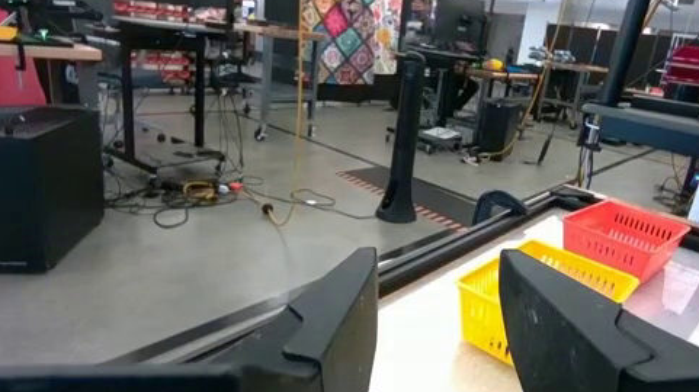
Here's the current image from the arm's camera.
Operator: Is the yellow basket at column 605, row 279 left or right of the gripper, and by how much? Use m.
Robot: right by 0.185 meters
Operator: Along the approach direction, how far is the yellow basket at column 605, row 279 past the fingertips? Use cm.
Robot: 29.1 centimeters
